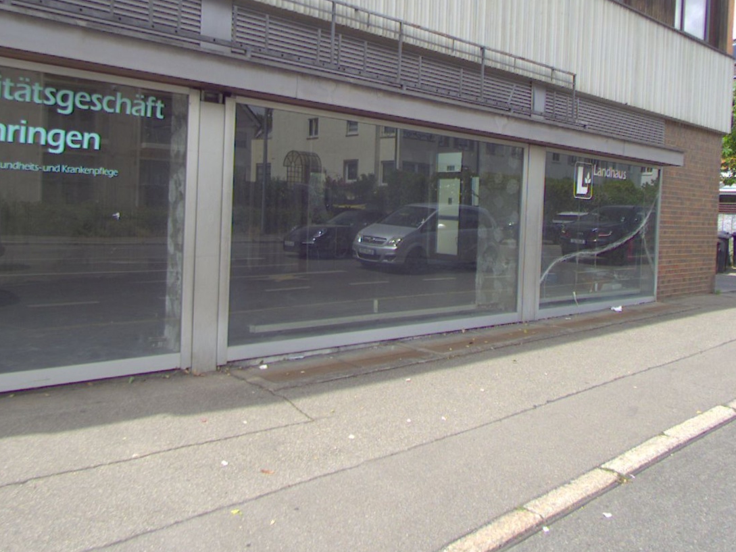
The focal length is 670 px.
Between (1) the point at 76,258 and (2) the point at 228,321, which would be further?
(1) the point at 76,258

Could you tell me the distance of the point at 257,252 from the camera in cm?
1314

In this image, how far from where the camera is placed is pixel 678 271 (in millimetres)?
12179

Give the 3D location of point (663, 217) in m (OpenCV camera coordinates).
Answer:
(4.88, -0.94, 11.49)

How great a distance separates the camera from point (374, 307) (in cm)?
878

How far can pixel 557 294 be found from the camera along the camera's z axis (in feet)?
32.2

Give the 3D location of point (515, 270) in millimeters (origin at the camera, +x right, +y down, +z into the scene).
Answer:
(1928, -79, 9032)

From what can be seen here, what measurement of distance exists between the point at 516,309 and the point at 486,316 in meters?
0.68

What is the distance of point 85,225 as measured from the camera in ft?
33.3

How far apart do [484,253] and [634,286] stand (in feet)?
11.3

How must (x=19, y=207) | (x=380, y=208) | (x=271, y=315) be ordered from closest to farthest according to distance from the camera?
1. (x=271, y=315)
2. (x=19, y=207)
3. (x=380, y=208)

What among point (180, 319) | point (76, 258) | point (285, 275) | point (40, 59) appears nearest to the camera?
point (40, 59)

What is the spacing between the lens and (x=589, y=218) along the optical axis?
1514 centimetres

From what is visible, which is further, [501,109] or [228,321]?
[501,109]

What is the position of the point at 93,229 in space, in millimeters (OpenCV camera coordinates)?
(-4336, -697, 10295)

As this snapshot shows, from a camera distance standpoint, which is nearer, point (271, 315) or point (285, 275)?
point (271, 315)

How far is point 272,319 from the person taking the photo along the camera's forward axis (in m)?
7.13

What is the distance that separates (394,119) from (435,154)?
38.1 feet

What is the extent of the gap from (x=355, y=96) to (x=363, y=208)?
14228 millimetres

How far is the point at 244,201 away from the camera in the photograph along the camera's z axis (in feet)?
48.2

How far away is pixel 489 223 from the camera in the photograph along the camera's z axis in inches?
365

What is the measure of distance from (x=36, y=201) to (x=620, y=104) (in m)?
8.84

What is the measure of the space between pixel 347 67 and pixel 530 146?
344 centimetres
